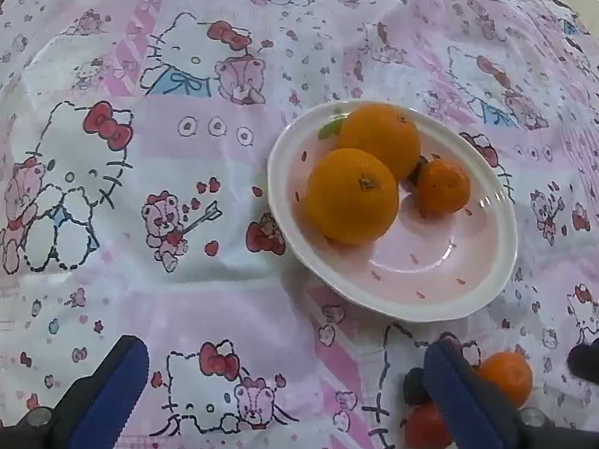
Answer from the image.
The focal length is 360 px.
Question: What does the large orange at (352, 198) measure across? Answer in a sentence.
Answer: A gripper closing on the large orange at (352, 198) needs an opening of about 0.059 meters.

Question: What's the distance from my viewpoint to the large orange at (352, 198)? Answer in a sentence.
Answer: The photo places the large orange at (352, 198) at a depth of 0.210 meters.

